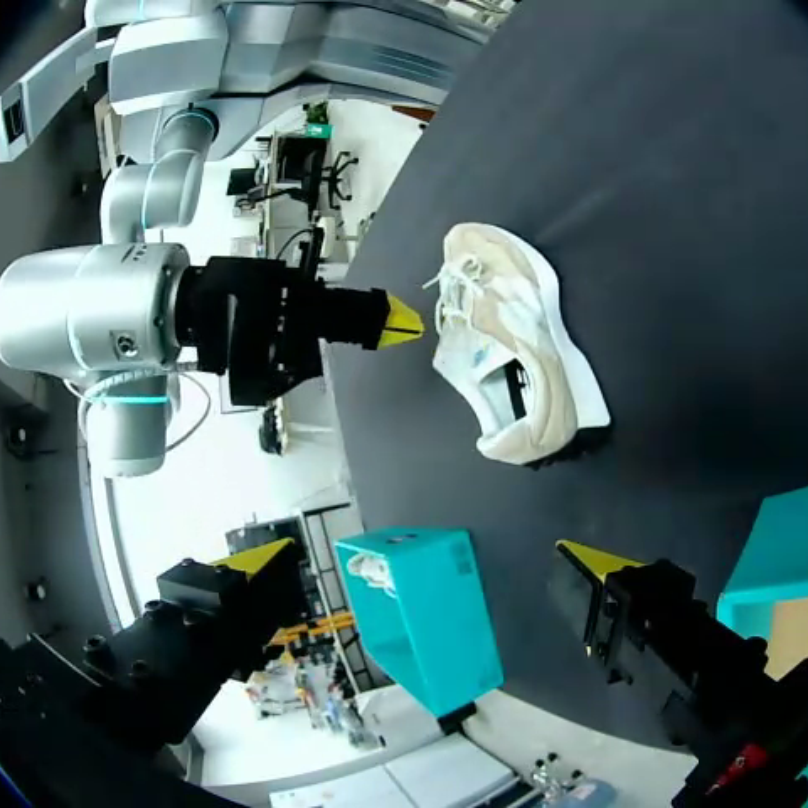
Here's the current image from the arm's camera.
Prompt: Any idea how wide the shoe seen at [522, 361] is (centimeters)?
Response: Maybe 13.3 cm.

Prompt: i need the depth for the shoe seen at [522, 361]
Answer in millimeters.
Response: 285 mm.

